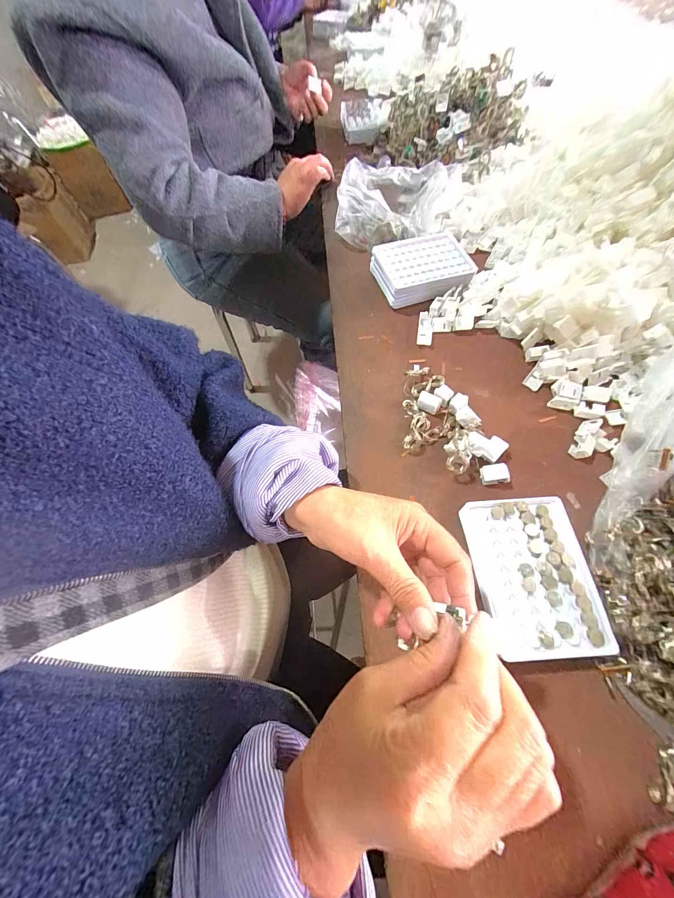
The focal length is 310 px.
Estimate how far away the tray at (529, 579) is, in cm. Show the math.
Edge pixels: (506, 499), (562, 659)
Actual span ≈ 15.4 cm
Span in pixels = sqrt((562 - 506)^2 + (659 - 499)^2) = 170 px
Distance from the camera = focal length * actual span / span in pixels = 310 * 15.4 / 170 = 28.1 cm
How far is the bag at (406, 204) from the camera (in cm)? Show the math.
Edge pixels: (336, 199), (458, 199)
Actual span ≈ 20.2 cm
Span in pixels = 458 - 336 = 122 px
Distance from the camera = focal length * actual span / span in pixels = 310 * 20.2 / 122 = 51.3 cm
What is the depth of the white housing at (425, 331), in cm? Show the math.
Edge pixels: (427, 312), (423, 346)
Actual span ≈ 4.9 cm
Span in pixels = sqrt((427 - 423)^2 + (346 - 312)^2) = 34 px
Distance from the camera = focal length * actual span / span in pixels = 310 * 4.9 / 34 = 44.7 cm
